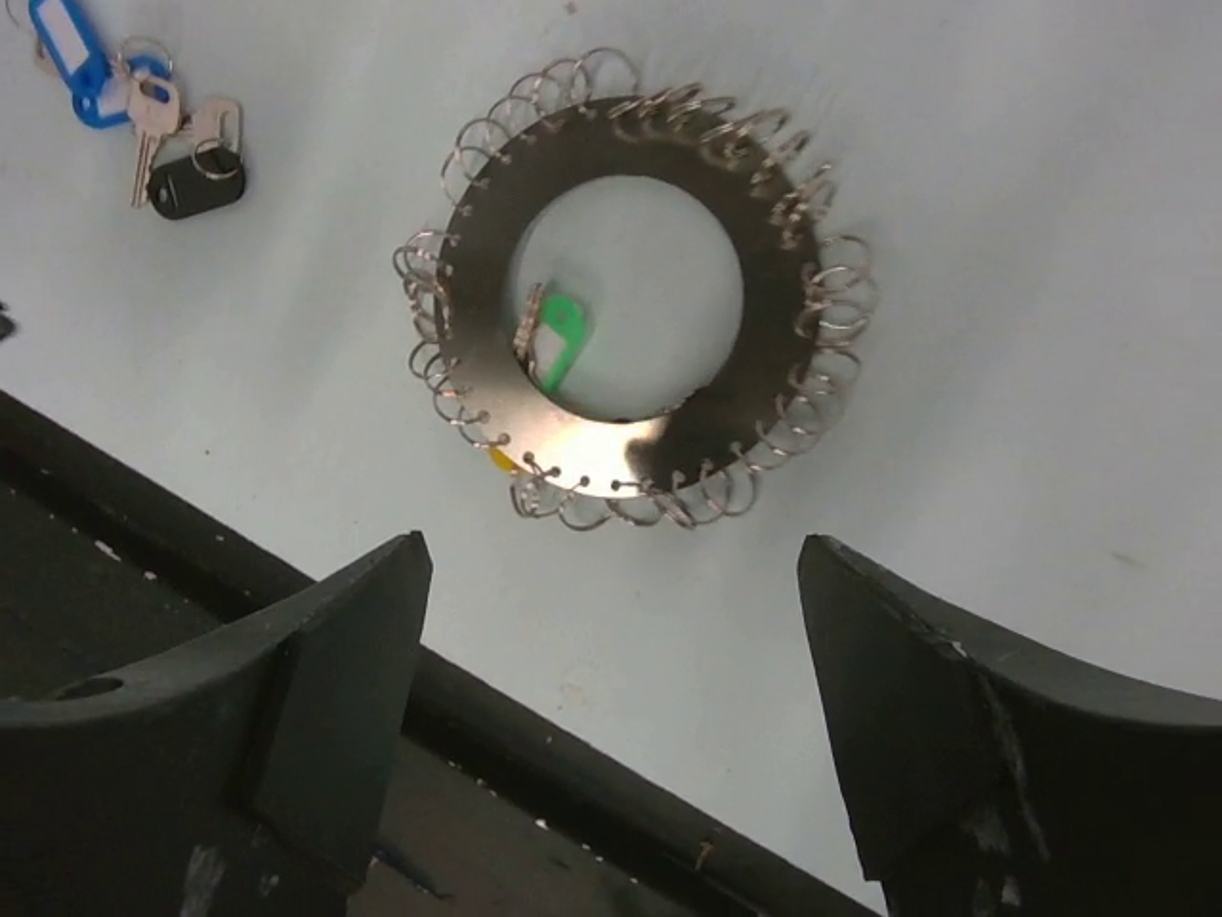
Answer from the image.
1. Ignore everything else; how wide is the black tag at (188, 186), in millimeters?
21 millimeters
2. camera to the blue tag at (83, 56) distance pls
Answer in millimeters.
300 millimeters
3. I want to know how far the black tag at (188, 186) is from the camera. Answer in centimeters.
30.1 centimeters
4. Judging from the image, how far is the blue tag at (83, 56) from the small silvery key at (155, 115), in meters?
0.038 meters
